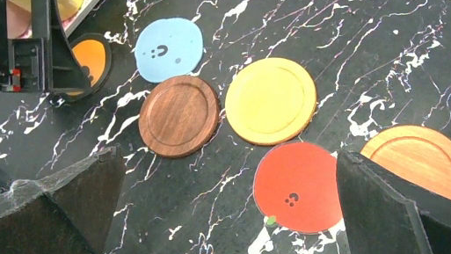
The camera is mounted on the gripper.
1. Panning which way, left or right, would be sensible if you want the red coaster seen at x=296, y=195 centred in the shot?
right
2. Suppose a camera move to centre the red coaster seen at x=296, y=195 is too small. Which side of centre will the red coaster seen at x=296, y=195 still be on, left or right?
right
